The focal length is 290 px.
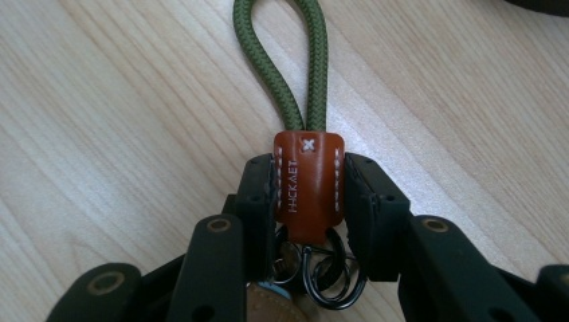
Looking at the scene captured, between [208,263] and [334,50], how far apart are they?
92 mm

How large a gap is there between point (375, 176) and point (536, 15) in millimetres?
102

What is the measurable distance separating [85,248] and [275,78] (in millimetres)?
98

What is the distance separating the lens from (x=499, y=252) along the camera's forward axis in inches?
4.37

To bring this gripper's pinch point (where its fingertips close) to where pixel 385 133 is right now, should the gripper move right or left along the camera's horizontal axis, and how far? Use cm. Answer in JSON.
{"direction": "right", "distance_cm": 3.1}

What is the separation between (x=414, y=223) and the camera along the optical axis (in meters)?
0.070

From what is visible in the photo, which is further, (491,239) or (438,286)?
(491,239)

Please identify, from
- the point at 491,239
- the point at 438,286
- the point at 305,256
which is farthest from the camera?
the point at 491,239

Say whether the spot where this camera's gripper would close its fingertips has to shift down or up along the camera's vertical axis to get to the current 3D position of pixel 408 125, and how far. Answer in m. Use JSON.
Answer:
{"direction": "up", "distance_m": 0.020}

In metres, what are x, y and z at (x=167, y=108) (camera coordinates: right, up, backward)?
(-0.046, 0.021, -0.114)

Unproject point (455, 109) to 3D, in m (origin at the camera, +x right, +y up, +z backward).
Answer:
(0.067, 0.020, -0.113)

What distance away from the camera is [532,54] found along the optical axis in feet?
0.372

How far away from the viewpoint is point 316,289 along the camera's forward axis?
0.104 m

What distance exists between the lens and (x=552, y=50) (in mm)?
113

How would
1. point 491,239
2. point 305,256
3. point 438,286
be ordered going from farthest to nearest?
point 491,239 → point 305,256 → point 438,286

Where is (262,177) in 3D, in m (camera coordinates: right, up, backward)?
(-0.006, -0.005, -0.081)

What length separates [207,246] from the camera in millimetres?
63

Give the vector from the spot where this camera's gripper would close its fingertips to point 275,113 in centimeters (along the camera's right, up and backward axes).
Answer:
(-1.2, 2.5, -0.1)

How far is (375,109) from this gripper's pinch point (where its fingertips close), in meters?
0.037

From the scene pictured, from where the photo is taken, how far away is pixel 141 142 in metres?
0.113

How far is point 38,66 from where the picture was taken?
4.51 inches

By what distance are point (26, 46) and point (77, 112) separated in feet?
0.110

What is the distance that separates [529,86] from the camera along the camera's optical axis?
0.371 ft

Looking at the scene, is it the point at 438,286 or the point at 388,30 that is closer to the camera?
the point at 438,286

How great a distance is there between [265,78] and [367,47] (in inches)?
1.65

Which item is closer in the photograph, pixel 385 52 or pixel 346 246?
pixel 346 246

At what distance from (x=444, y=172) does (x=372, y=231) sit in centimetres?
5.7
